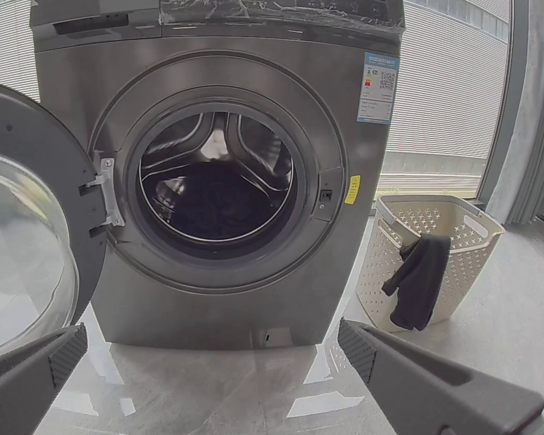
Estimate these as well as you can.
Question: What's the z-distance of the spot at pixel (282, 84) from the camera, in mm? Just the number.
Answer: 375

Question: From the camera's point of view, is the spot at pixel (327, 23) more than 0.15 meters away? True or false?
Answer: True.

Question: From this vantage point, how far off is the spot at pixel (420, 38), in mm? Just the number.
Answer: 1142

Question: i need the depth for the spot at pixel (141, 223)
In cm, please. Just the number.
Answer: 44

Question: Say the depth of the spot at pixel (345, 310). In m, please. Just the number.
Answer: 0.87

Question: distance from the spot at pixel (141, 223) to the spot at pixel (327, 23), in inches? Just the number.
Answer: 18

